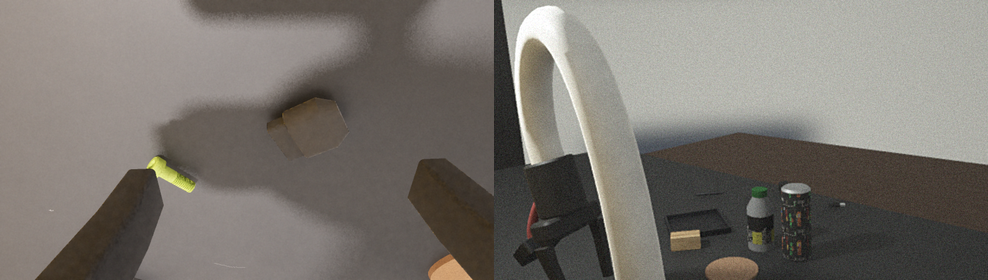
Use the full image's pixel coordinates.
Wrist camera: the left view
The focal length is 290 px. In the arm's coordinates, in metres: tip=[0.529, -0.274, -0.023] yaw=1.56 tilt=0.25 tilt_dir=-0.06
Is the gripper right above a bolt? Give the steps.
Bolt: pixel (170, 174)
Spot straight below the gripper: (276, 109)
Offset right in the picture ≈ -0.048 m
Offset up in the picture ≈ -0.032 m
Picture right, in the arm's axes = (cos(yaw), sin(yaw)) = (cos(1.56), sin(1.56)) = (0.011, 1.000)
Picture up, in the arm's axes = (-sin(yaw), cos(yaw)) = (-1.000, 0.011)
Move = offset right * picture right + offset up * picture up = -0.048 * (0.011, 1.000) + (-0.032) * (-1.000, 0.011) = (0.031, -0.048) m
Target = tip + move = (0.529, -0.274) + (0.031, -0.048) = (0.560, -0.322) m
Length of the move = sqrt(0.031^2 + (-0.048)^2) = 0.057 m
Lined up (within 0.02 m)? 0.057 >= 0.02, so no
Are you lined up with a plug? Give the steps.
Plug: pixel (309, 129)
Spot straight below the gripper: (276, 109)
Offset right in the picture ≈ 0.012 m
Offset up in the picture ≈ -0.002 m
Picture right, in the arm's axes = (cos(yaw), sin(yaw)) = (cos(1.56), sin(1.56)) = (0.011, 1.000)
Picture up, in the arm's axes = (-sin(yaw), cos(yaw)) = (-1.000, 0.011)
Move = offset right * picture right + offset up * picture up = 0.012 * (0.011, 1.000) + (-0.002) * (-1.000, 0.011) = (0.002, 0.012) m
Target = tip + move = (0.529, -0.274) + (0.002, 0.012) = (0.531, -0.262) m
Length of the move = sqrt(0.002^2 + 0.012^2) = 0.012 m
Lined up (within 0.02 m)? 0.012 < 0.02, so yes
